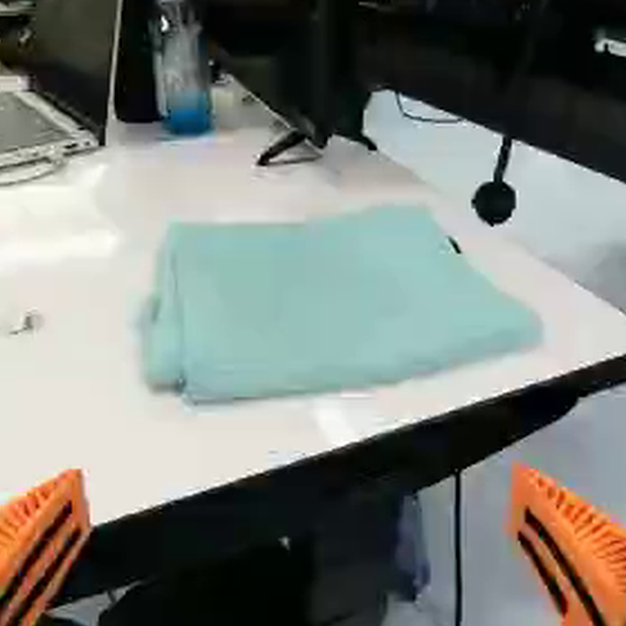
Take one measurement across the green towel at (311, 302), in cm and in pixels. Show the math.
True size ≈ 26.9 cm
Edge pixels: (139, 318), (495, 286)
Size in the image = √((495 − 139)² + (318 − 286)²) = 357 px
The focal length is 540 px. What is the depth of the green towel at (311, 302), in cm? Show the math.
Distance from the camera = focal length × true size ÷ size in the image = 540 × 26.9 ÷ 357 = 40.7 cm
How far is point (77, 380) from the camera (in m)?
0.34
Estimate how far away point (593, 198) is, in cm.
236.6
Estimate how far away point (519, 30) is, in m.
0.57
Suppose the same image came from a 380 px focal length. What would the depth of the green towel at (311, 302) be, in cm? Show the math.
Distance from the camera = focal length × true size ÷ size in the image = 380 × 26.9 ÷ 357 = 28.6 cm
